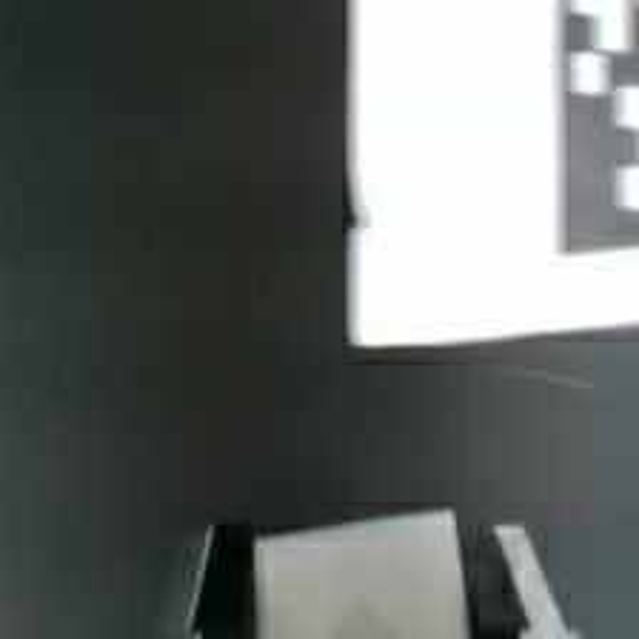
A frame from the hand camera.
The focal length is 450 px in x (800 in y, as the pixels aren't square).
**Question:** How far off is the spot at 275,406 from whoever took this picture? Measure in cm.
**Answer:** 11.7 cm

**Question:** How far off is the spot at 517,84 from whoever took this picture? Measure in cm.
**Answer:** 12.1 cm

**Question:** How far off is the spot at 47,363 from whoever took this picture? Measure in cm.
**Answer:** 11.7 cm

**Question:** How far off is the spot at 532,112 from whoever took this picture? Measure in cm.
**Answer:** 12.1 cm

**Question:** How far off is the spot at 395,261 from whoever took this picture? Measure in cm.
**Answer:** 11.9 cm

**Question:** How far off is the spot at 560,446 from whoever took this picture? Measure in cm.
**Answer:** 11.9 cm

